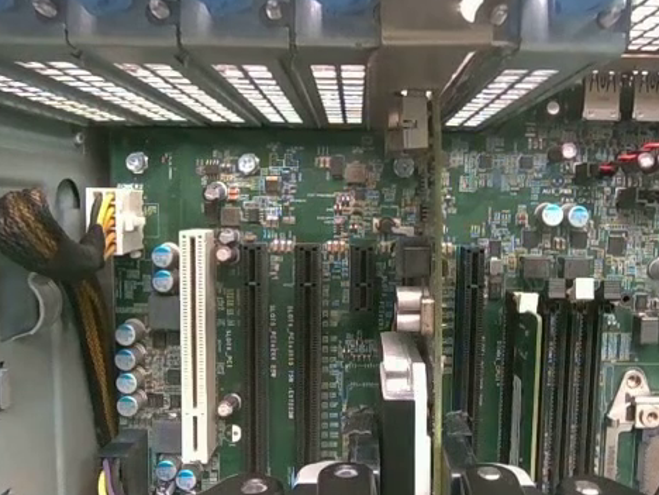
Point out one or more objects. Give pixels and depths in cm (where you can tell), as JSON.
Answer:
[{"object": "green motherboard", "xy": [304, 188], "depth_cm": 21.2}, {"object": "gpu", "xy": [404, 399]}]

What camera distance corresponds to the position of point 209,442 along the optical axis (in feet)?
0.688

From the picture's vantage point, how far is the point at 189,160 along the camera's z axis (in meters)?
0.213

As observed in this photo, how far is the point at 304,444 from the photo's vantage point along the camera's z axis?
0.714 ft

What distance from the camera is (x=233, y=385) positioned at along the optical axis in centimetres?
21.8

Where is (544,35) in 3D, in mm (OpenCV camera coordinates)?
(39, -39, 99)

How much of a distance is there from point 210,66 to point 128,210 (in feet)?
0.322

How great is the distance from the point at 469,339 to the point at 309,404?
0.220ft

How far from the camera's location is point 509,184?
20.7 cm

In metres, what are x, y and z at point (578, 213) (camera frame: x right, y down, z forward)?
(0.093, -0.013, 0.201)

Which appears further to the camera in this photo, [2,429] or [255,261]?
[255,261]

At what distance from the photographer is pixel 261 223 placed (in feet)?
0.699

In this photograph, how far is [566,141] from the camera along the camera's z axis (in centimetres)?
20.4

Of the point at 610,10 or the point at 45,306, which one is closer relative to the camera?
the point at 610,10

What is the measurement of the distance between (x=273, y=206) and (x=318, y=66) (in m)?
0.101

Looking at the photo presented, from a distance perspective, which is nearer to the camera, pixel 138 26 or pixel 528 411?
pixel 138 26

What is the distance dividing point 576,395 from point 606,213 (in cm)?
7.2

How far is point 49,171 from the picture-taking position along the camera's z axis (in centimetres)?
18.8
